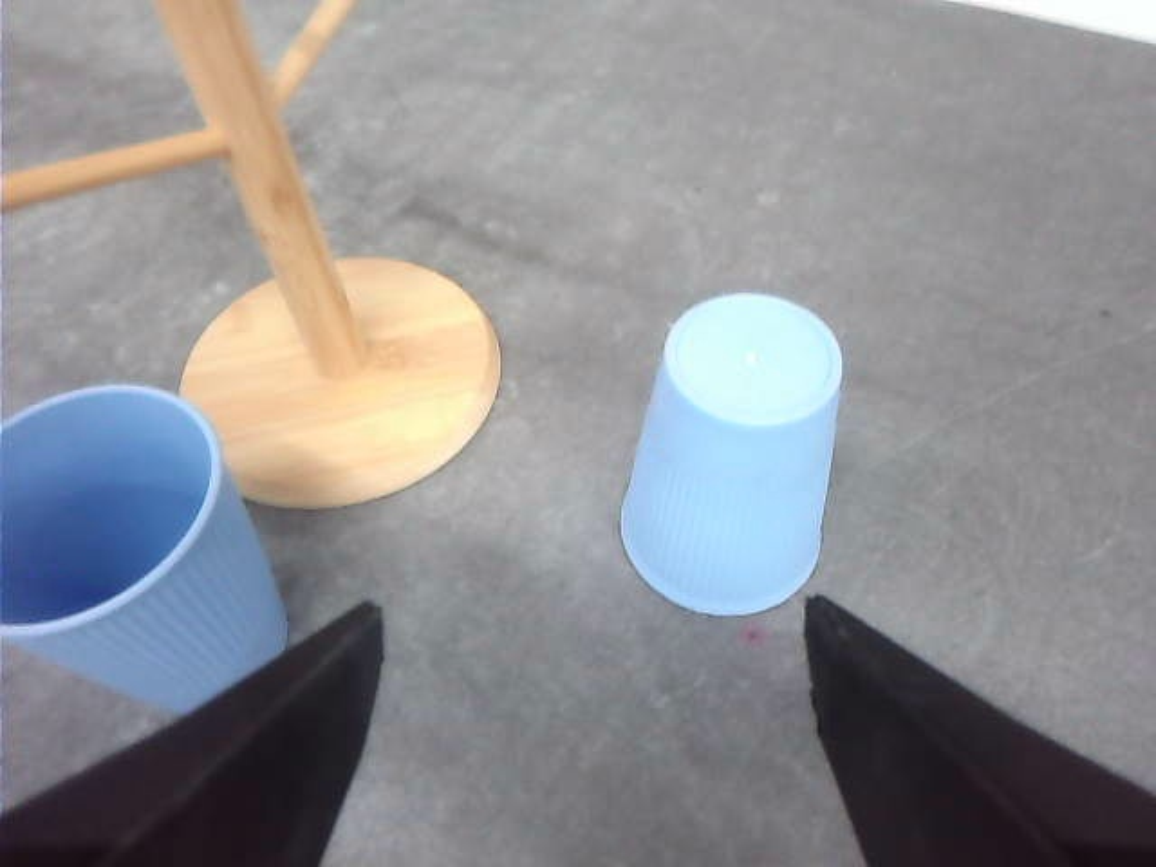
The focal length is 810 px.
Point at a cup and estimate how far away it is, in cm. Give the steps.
Pixel: (114, 470)
Endpoints: (143, 387), (143, 699)
Apparent size = 699 - 387 = 312 px
Real size ≈ 10.2 cm
Distance from the camera = focal length × real size / apparent size = 810 × 10.2 / 312 = 26.5 cm
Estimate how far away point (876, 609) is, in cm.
32.8
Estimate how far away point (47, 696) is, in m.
0.310
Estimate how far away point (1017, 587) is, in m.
0.332
